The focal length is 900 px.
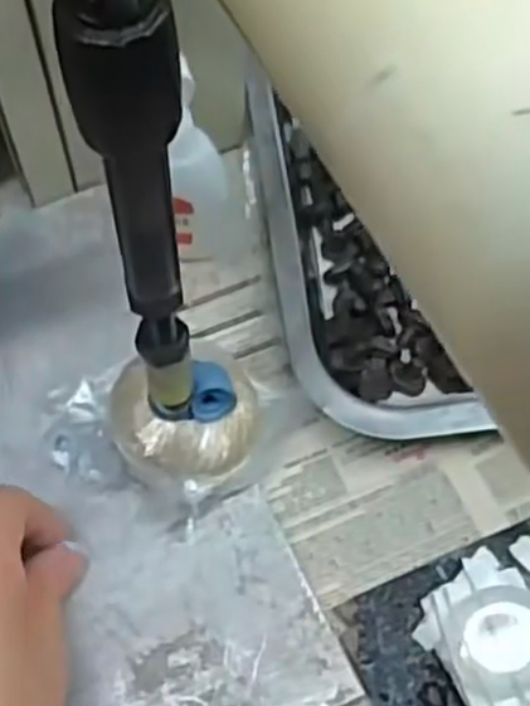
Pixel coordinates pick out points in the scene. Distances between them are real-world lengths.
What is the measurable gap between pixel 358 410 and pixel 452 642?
92 millimetres

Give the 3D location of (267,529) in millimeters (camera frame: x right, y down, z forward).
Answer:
(1, 67, 339)

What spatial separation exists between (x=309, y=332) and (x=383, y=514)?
79 millimetres

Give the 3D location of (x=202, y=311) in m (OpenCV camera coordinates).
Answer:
(-0.028, -0.018, 0.400)

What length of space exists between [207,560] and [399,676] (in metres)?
0.080

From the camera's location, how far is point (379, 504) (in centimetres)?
35.8

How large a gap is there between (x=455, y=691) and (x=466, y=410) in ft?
0.341

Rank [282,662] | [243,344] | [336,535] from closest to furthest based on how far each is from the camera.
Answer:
[282,662] < [336,535] < [243,344]

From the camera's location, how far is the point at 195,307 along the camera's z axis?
1.316ft

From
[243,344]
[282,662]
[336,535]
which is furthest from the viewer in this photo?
[243,344]

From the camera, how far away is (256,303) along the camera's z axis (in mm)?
399

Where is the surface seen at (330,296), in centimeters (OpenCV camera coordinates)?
(2.8, -2.5, 39.5)

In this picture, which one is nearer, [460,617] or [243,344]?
[460,617]

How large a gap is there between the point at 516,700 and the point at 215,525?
121 millimetres

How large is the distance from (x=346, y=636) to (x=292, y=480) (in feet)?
0.216

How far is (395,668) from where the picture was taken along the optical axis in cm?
31.9

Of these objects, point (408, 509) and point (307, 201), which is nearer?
point (408, 509)

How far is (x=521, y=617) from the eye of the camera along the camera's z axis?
317 millimetres

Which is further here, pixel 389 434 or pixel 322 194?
pixel 322 194

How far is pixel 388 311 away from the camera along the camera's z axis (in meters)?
0.389

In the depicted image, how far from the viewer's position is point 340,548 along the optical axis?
349mm

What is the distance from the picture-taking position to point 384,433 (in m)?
0.352

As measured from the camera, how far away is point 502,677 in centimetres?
31.0
